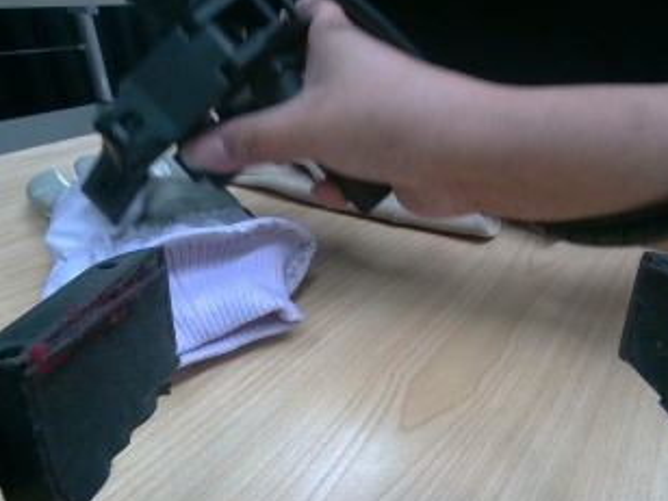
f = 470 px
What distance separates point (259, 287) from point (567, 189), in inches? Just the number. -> 5
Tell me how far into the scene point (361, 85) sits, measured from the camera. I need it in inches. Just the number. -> 7
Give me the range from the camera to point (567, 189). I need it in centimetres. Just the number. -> 17
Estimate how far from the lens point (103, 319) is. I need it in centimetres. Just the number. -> 7
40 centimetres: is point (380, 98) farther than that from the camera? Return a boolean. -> false
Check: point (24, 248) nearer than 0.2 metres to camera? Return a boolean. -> false
